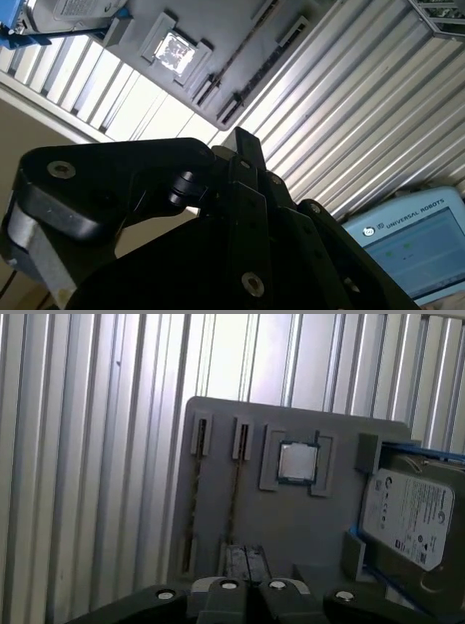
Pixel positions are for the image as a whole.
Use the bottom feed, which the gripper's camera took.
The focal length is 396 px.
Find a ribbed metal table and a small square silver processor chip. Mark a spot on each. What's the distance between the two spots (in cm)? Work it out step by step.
Ribbed metal table: pixel (76, 404), depth ~ 35.5 cm
Small square silver processor chip: pixel (299, 462), depth ~ 34.9 cm
Gap in the image plane ~ 20.7 cm
Depth gap = 35.5 - 34.9 = 0.6 cm
Total distance = sqrt(gap in the image plane**2 + depth gap**2) = sqrt(20.7**2 + 0.6**2) = 20.7 cm
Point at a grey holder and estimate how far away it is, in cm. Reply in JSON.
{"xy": [294, 515], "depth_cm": 36.5}
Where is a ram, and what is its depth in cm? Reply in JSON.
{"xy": [235, 492], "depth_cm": 35.7}
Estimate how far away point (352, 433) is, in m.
0.36
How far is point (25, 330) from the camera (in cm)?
35.1
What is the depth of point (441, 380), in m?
0.37
